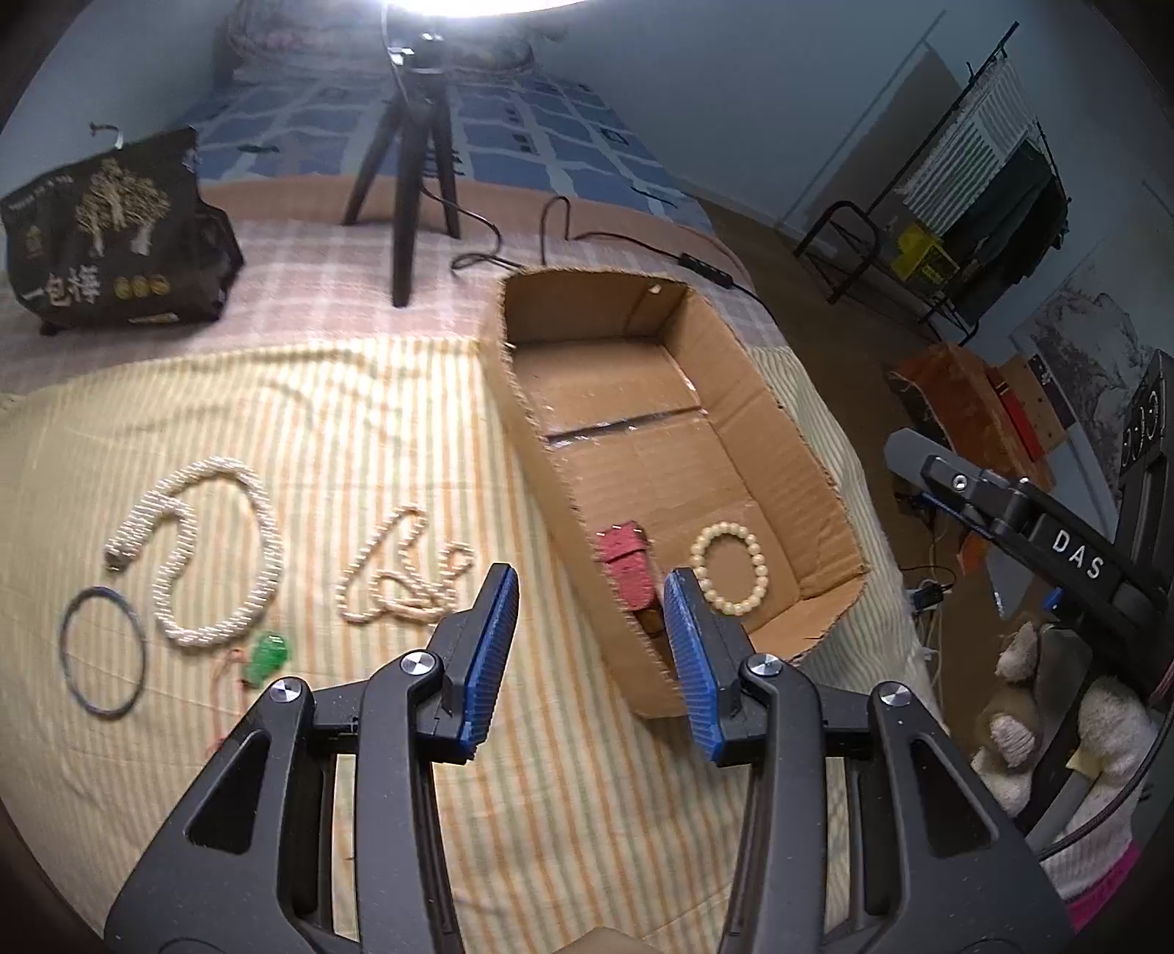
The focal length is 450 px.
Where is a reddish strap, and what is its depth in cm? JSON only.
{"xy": [624, 577], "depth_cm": 19.1}
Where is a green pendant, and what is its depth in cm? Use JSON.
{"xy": [271, 657], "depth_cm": 15.7}
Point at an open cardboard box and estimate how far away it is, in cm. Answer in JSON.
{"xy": [742, 382], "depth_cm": 31.0}
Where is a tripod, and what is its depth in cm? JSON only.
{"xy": [412, 183], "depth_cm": 25.4}
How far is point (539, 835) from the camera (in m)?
0.161
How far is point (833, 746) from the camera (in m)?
0.063
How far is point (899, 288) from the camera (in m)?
2.083
